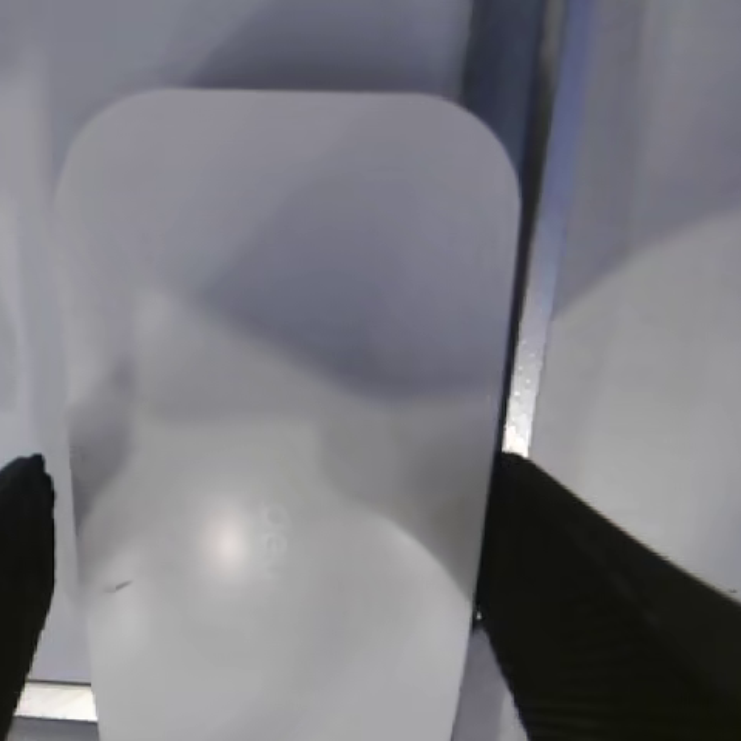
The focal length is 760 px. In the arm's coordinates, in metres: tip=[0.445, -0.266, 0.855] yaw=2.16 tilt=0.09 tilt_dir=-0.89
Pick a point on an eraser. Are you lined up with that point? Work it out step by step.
Eraser: pixel (280, 355)
Where the gripper would land: (260, 501)
Error right in the image: about 0.004 m
Error up in the image: about 0.029 m
Image right, in the arm's axes = (cos(yaw), sin(yaw)) = (cos(2.16), sin(2.16)) = (-0.556, 0.831)
Image up, in the arm's axes = (-sin(yaw), cos(yaw)) = (-0.831, -0.556)
Move = error right * image right + error up * image up = 0.004 * (-0.556, 0.831) + 0.029 * (-0.831, -0.556) = (-0.026, -0.013) m
Target = tip + move = (0.445, -0.266) + (-0.026, -0.013) = (0.419, -0.279) m
Length of the move = sqrt((-0.026)^2 + (-0.013)^2) = 0.029 m
Lined up (within 0.02 m)? 0.029 >= 0.02, so no
